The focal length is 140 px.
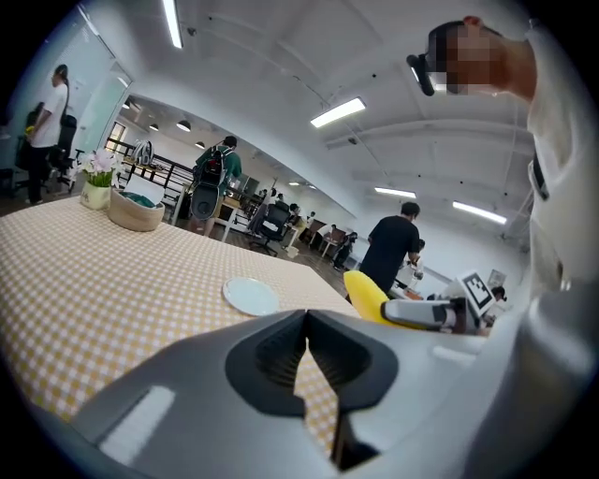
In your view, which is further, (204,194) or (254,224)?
(254,224)

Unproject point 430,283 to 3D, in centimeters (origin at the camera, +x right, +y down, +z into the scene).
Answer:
(360.8, 130.0, 308.6)

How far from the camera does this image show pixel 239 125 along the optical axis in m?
2.586

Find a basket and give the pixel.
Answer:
(135, 210)

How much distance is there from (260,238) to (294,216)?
109.1cm

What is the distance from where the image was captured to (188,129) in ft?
9.817

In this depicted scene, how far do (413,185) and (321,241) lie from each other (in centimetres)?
382.0

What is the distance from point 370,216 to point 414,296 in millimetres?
4072

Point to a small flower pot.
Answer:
[96,183]

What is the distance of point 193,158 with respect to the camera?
4490 millimetres

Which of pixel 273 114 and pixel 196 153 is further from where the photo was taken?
pixel 196 153

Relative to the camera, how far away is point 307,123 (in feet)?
10.663

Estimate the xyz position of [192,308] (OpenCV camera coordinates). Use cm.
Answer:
(-21.3, 13.6, 21.6)

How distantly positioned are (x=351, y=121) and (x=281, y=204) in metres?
2.513

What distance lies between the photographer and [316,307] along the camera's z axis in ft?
1.513

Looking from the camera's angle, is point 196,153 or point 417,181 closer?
point 417,181

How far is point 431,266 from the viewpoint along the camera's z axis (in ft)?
10.356

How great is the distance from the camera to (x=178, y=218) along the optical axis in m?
2.198

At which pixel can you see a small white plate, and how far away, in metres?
(249, 297), 0.336 metres

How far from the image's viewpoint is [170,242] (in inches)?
14.26
